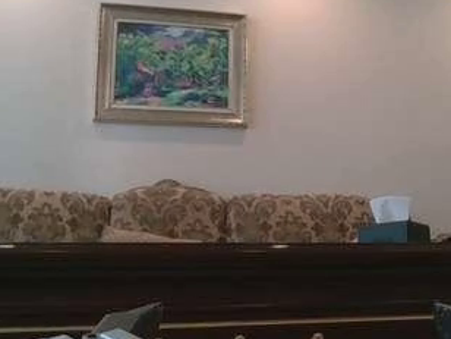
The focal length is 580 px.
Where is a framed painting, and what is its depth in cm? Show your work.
Location: (170, 65)
Edge pixels: (98, 62), (246, 69)
Size in pixels = sqrt((246 - 98)**2 + (69 - 62)**2) = 148 px
Real size ~ 78.5 cm
Depth = focal length * real size / size in pixels = 580 * 78.5 / 148 = 307.6 cm
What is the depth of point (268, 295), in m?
0.787
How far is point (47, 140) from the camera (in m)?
2.886
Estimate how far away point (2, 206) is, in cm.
249.9
